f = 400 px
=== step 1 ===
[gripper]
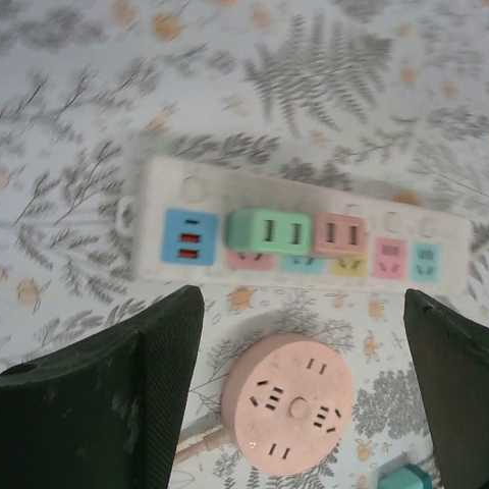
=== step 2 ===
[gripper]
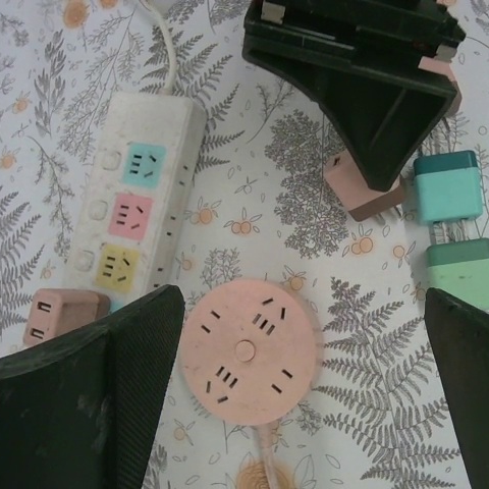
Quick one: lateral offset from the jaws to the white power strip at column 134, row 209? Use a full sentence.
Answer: The left-right offset of the white power strip at column 134, row 209 with respect to the end effector is 13.2 cm left.
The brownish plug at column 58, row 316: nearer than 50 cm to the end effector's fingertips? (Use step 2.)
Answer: yes
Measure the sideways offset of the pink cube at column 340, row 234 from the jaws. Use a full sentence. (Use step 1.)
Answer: Centering the tool tip on the pink cube at column 340, row 234 calls for a sideways translation of 2.4 cm right.
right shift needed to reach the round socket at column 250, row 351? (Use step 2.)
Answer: no
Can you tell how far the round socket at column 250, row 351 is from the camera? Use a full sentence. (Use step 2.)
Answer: The round socket at column 250, row 351 has a depth from the camera of 27.6 cm.
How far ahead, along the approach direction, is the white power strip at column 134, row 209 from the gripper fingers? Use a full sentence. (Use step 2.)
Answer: The remaining forward travel before the fingers are even with the white power strip at column 134, row 209 is 13.9 cm.
